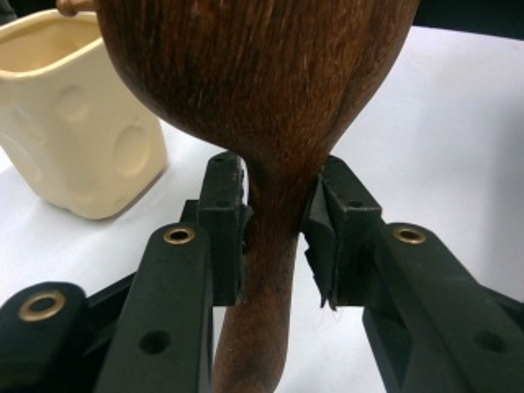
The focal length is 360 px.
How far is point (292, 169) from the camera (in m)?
0.085
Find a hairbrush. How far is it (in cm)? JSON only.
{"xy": [262, 90], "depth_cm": 7.1}
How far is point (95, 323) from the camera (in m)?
0.067
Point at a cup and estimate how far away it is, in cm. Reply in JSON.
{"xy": [58, 115], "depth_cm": 18.2}
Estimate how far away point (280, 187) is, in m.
0.087
